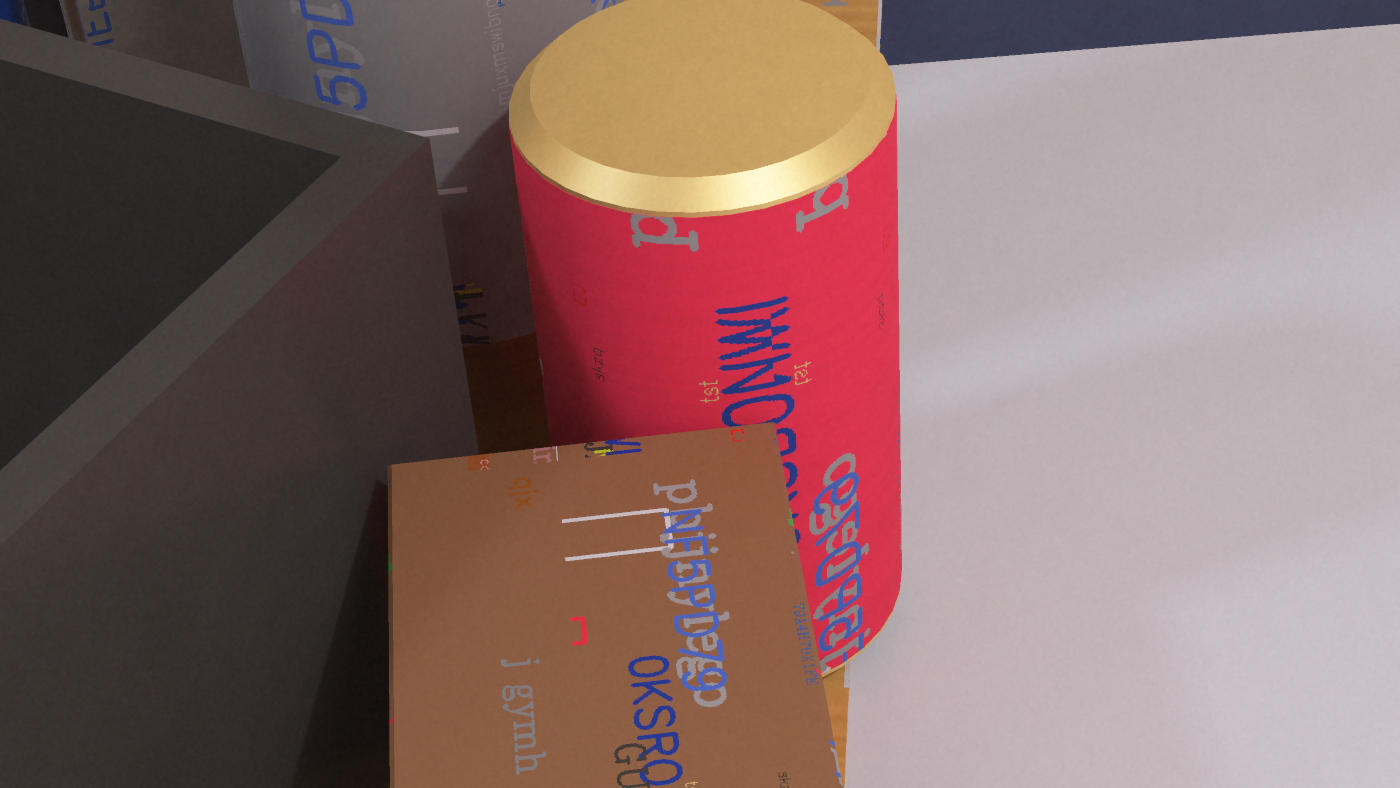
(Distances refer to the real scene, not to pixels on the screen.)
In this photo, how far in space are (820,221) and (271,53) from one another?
0.123 meters

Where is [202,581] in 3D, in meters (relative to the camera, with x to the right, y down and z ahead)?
(-0.078, 0.030, 0.395)

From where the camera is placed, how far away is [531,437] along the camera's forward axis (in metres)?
0.522

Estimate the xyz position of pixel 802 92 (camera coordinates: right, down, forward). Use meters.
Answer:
(0.017, -0.050, 0.418)

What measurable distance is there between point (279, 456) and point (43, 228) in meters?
0.095

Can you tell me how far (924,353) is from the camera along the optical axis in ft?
1.833

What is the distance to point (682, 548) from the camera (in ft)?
1.335

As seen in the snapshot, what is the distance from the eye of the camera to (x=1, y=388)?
1.681 feet

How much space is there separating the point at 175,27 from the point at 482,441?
115mm

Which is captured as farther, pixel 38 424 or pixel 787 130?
pixel 38 424

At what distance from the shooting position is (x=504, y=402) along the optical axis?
0.514 m

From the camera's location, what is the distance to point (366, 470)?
430mm

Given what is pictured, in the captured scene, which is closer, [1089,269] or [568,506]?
[568,506]

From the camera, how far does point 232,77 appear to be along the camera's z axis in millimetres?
555

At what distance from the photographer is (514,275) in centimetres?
49.5

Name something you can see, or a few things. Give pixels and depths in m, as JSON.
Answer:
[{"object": "can", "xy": [728, 261], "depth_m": 0.408}]

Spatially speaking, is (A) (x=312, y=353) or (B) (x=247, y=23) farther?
(B) (x=247, y=23)

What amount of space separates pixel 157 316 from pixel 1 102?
48 millimetres
